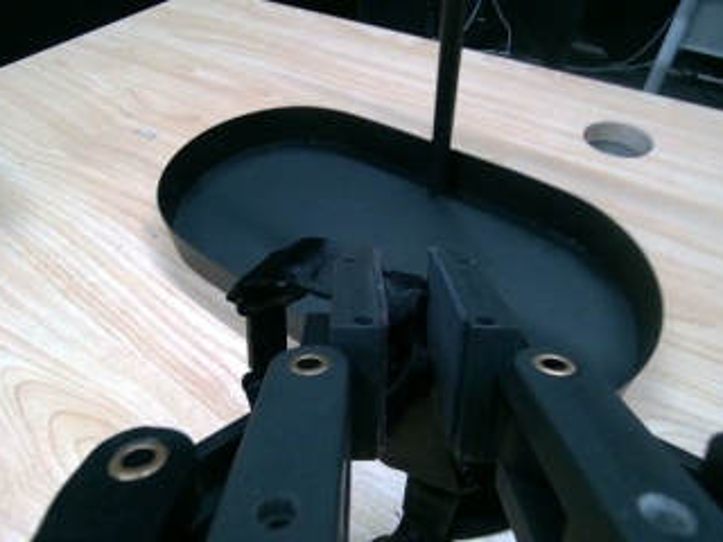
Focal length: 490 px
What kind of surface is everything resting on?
A light wood-grain tabletop
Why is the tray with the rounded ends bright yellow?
It isn't yellow; the tray is black or very dark grey.
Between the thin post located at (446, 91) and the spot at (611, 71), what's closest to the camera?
The thin post located at (446, 91)
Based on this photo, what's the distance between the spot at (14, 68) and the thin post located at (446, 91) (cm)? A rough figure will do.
46 cm
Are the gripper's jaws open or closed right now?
Slightly open
